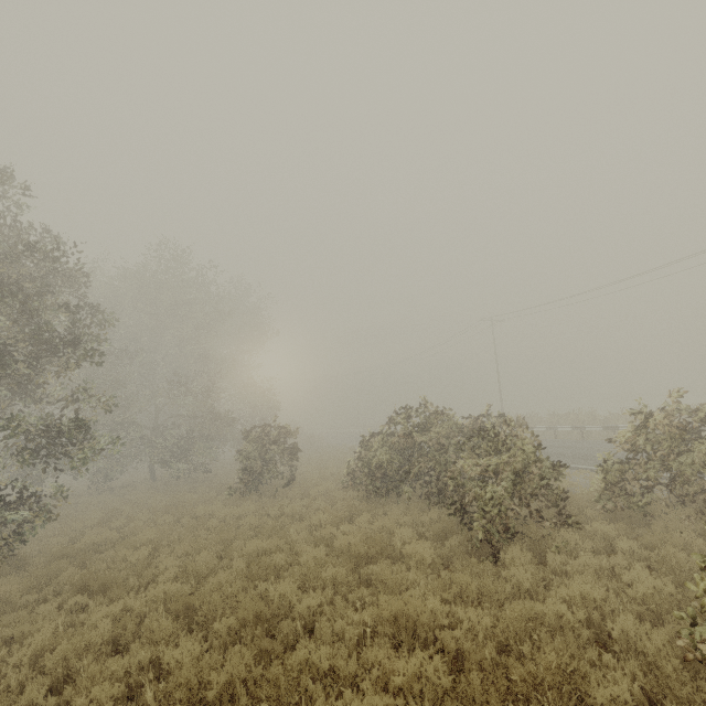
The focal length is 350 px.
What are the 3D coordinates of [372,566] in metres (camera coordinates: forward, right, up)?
(7.64, 0.42, -4.62)

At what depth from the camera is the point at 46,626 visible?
20.4ft

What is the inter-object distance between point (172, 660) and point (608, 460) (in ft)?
32.4

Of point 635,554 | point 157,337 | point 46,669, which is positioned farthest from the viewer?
point 157,337

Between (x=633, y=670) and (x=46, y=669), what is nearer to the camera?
(x=633, y=670)

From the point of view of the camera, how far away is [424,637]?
514 centimetres

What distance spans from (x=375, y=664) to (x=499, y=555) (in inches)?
135

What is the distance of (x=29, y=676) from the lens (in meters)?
5.30

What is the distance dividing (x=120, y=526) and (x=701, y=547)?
17.7 metres

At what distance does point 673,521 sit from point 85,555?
14.7m

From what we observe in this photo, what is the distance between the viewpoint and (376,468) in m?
12.4

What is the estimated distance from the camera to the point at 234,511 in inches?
509

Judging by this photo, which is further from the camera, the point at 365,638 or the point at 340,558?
the point at 340,558

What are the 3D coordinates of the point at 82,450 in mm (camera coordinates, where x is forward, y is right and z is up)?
(9961, -7642, -2755)

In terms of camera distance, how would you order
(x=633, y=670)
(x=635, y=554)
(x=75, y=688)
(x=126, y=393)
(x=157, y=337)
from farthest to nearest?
(x=157, y=337)
(x=126, y=393)
(x=635, y=554)
(x=75, y=688)
(x=633, y=670)

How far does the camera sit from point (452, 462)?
1081 centimetres

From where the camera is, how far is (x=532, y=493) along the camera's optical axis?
7.59 m

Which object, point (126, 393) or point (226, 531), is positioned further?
point (126, 393)

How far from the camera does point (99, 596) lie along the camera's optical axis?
24.3ft

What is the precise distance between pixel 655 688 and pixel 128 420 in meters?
25.4

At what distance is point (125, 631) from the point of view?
6566 millimetres

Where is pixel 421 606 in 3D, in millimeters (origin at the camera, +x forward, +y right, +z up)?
(5539, 1082, -3973)
